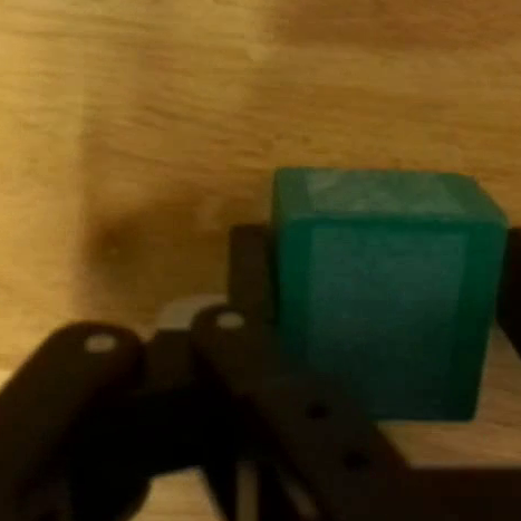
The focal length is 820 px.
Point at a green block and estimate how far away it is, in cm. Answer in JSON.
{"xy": [391, 235], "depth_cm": 12.3}
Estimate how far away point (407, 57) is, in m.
0.15
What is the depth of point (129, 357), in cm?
11.0
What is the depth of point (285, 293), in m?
0.13
